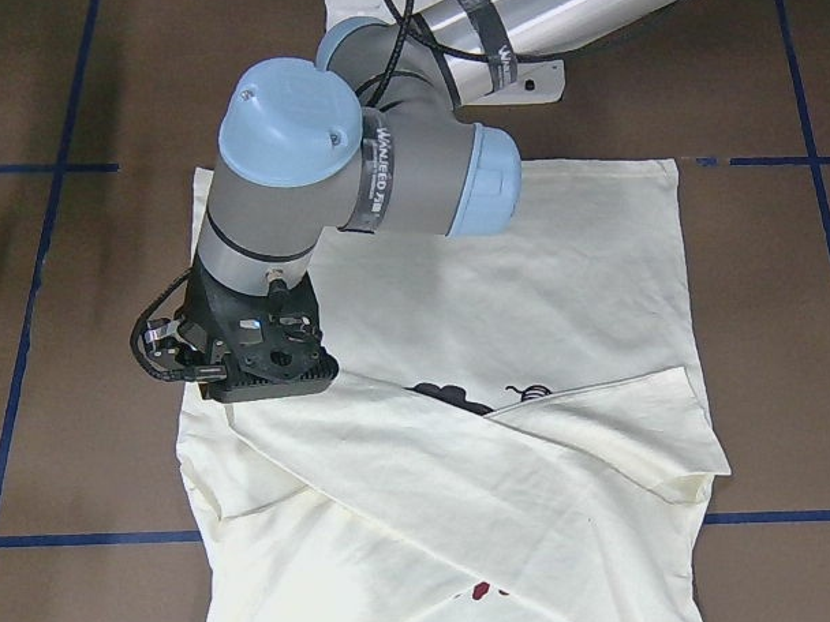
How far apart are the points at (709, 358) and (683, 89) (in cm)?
34.3
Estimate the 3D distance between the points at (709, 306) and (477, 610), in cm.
38.3
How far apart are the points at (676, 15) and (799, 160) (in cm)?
24.6
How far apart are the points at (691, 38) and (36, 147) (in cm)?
72.8
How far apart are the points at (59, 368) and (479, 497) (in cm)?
41.2
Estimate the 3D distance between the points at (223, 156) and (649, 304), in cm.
48.0
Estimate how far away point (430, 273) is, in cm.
94.1
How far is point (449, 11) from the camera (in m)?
0.690
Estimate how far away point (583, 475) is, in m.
0.844
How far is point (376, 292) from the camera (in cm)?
92.3
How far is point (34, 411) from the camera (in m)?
0.861
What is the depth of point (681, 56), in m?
1.076
